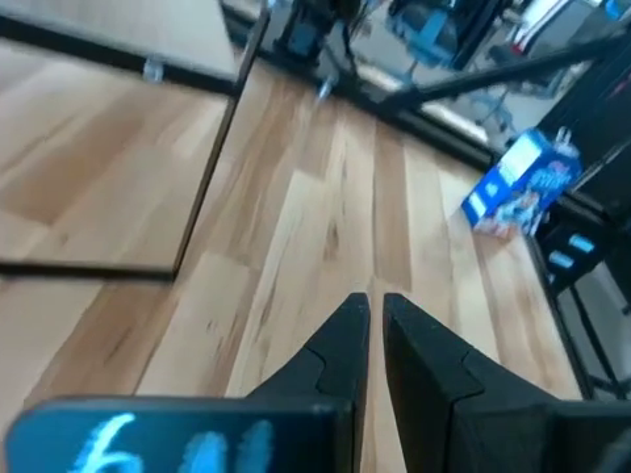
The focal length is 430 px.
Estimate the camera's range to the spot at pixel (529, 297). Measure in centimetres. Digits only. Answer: 45.1
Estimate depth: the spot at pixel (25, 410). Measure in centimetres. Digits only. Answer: 20.2
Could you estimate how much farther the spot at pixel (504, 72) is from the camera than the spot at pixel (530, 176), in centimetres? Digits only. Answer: 8.8
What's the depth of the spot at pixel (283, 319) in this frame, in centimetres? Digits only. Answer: 29.6
